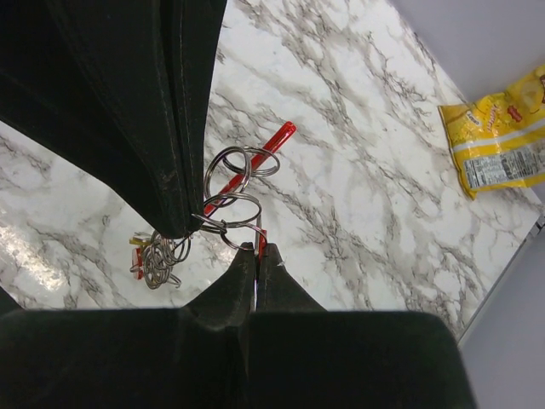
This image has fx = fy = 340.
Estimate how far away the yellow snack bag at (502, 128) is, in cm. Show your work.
Real size ≈ 16.2 cm
Opposite edges: (493, 93), (518, 186)
Size in the image = √((518 − 493)² + (186 − 93)²) = 96 px
Depth = focal length × real size / size in the image = 340 × 16.2 / 96 = 57.4 cm
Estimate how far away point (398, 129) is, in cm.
54.7
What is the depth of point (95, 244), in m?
0.391
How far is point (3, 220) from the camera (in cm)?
36.6
